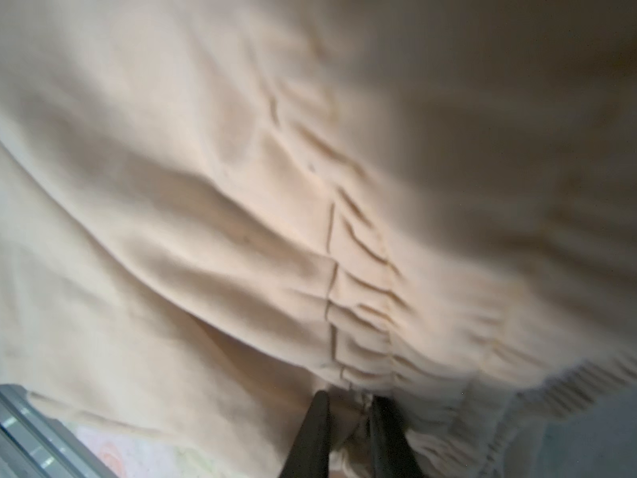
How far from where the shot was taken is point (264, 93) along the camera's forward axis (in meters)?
0.070

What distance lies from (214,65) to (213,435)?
12.0 centimetres

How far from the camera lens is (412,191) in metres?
0.069

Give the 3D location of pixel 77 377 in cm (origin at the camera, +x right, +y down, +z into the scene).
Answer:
(-9.8, 5.3, 11.9)

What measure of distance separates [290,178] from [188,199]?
0.111 feet

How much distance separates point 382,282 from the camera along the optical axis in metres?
0.079

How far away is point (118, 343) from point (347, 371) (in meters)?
0.087

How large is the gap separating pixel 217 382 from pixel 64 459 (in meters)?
0.202

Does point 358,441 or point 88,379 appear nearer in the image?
point 358,441

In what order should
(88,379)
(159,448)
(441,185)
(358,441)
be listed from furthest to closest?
1. (159,448)
2. (88,379)
3. (358,441)
4. (441,185)

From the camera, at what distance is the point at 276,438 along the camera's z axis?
101mm

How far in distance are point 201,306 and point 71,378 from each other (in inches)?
2.91

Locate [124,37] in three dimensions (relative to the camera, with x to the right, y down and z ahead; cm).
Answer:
(-5.2, -5.1, 8.1)

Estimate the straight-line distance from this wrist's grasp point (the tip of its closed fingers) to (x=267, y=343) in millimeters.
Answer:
32

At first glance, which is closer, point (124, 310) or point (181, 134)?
point (181, 134)

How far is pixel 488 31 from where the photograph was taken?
0.195 ft

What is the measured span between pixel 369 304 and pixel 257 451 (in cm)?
7.2

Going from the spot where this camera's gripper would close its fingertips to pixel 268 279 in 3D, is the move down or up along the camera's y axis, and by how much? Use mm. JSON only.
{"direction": "up", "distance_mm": 41}

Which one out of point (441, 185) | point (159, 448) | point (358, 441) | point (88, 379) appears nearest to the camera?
point (441, 185)

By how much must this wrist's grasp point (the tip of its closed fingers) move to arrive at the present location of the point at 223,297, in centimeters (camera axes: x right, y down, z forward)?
(-4.0, -3.5, 0.2)

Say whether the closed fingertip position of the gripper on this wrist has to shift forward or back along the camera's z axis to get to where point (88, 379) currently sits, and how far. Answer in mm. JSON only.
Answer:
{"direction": "forward", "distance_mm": 26}

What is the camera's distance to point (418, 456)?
9.0cm

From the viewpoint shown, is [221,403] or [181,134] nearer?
[181,134]

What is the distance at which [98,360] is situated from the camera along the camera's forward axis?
4.48 inches

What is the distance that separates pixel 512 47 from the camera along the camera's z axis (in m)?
0.059

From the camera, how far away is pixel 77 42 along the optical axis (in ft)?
0.287

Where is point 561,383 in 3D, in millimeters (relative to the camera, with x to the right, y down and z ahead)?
(74, 41, 74)
